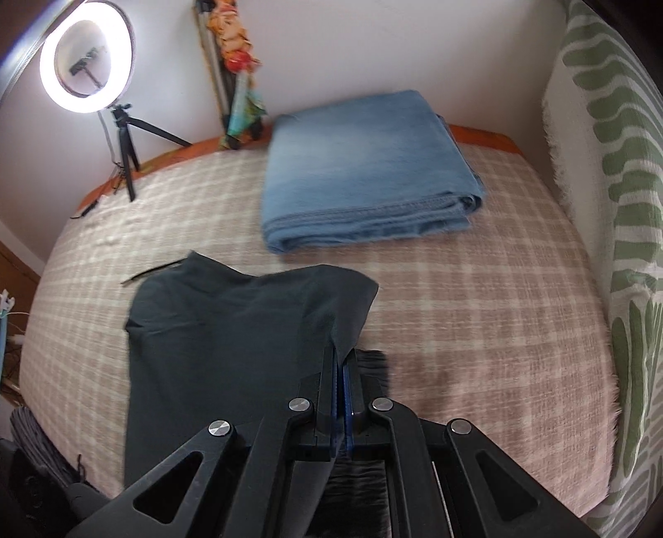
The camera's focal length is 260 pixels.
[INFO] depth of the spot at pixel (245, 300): 21.7 centimetres
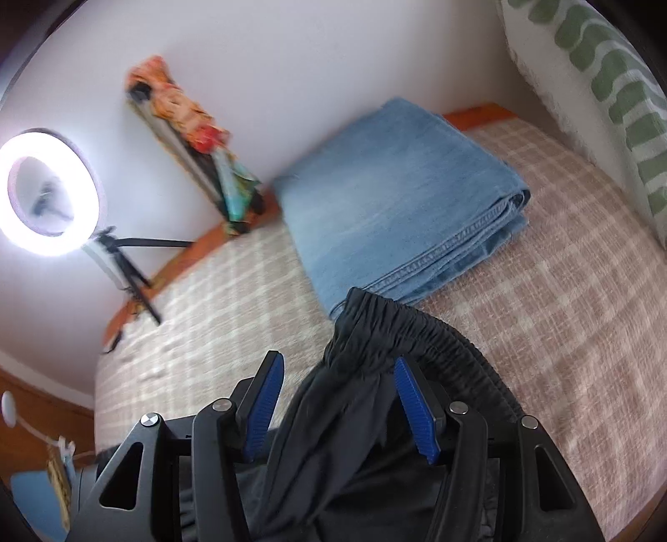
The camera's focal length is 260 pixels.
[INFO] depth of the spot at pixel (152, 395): 31.2 centimetres
